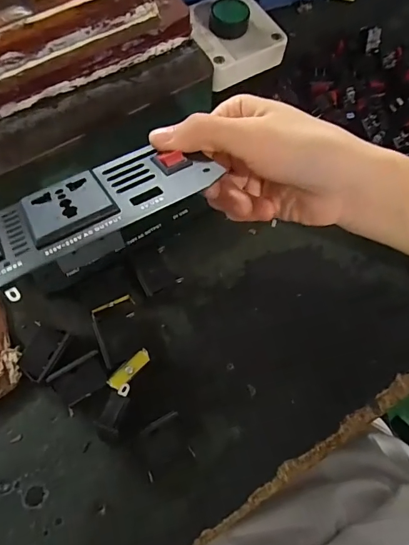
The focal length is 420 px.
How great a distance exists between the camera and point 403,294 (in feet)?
0.967

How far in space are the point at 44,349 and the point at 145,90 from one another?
18.2 centimetres

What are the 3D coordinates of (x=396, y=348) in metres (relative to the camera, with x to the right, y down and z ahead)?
(0.131, 0.052, 0.285)

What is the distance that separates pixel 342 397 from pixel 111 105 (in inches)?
9.56

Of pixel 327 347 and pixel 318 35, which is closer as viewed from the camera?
pixel 327 347

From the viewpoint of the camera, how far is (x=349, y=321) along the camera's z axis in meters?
0.289

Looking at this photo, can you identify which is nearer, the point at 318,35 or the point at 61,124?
the point at 61,124

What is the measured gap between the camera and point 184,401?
268 mm

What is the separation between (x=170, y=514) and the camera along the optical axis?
24.2 centimetres

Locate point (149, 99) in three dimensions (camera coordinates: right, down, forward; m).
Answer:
(-0.036, -0.113, 0.276)

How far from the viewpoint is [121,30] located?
0.275 m

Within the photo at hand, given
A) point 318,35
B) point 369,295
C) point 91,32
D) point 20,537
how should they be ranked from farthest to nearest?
point 318,35 → point 369,295 → point 91,32 → point 20,537

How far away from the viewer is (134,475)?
0.815 ft

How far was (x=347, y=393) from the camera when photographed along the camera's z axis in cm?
27.3

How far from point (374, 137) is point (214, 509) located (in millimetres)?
289

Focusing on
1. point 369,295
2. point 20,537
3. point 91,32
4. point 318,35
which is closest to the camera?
point 20,537

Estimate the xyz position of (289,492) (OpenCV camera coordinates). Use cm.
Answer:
(7.0, 18.1, 33.8)

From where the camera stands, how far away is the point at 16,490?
0.246 meters

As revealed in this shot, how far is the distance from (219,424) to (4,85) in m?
0.247

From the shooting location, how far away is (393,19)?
0.393 m

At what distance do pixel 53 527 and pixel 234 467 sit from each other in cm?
11.2

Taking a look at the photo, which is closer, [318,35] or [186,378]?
[186,378]

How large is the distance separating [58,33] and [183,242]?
0.495 feet
